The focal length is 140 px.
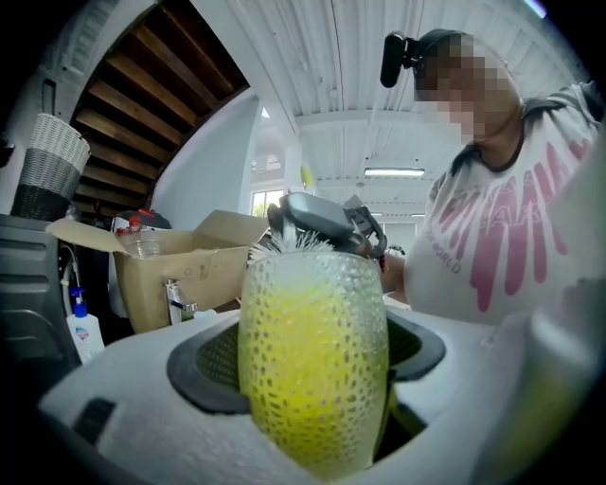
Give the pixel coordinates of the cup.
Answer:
(311, 360)

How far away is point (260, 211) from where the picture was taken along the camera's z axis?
3.610m

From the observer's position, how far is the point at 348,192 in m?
3.591

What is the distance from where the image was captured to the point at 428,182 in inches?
109.77
